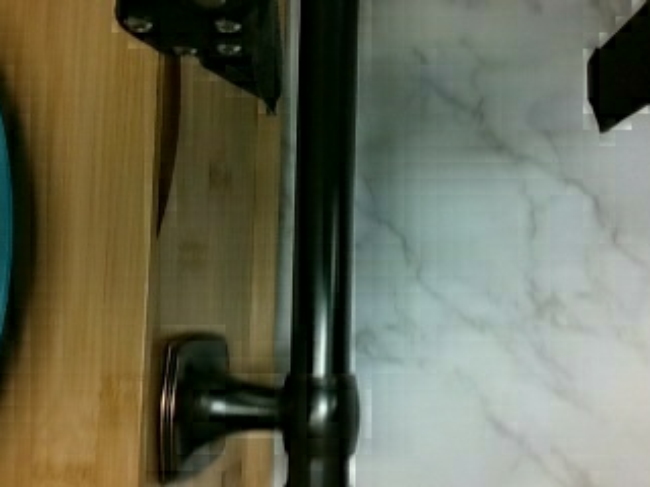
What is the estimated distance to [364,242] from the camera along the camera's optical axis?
30.7 centimetres

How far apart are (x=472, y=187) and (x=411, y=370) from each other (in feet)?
0.297

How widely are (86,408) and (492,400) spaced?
0.585 feet

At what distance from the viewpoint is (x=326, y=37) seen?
0.732ft

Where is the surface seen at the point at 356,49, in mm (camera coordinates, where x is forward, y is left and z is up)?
(230, -12, 71)

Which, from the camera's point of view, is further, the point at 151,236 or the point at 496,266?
the point at 496,266

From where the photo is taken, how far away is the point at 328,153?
0.222 meters

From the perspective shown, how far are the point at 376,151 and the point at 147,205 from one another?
0.479 ft

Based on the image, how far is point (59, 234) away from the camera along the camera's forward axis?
19.7cm

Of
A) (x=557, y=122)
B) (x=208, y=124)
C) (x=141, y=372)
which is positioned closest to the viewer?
(x=141, y=372)

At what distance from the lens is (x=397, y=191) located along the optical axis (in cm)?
30.5

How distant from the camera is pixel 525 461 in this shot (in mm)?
282

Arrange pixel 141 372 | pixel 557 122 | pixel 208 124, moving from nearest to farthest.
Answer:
1. pixel 141 372
2. pixel 208 124
3. pixel 557 122

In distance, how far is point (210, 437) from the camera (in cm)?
21.7

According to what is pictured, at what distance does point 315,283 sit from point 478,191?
11.4 cm

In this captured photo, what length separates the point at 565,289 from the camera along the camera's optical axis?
283 mm

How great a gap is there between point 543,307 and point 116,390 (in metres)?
0.188

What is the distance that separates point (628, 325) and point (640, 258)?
0.029 m

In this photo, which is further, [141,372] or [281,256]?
[281,256]

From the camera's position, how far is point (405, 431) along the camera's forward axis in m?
0.295

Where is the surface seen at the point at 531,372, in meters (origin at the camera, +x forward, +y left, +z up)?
(0.284, -0.092, -0.058)

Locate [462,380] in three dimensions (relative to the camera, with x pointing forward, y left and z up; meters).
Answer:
(0.291, -0.063, -0.063)
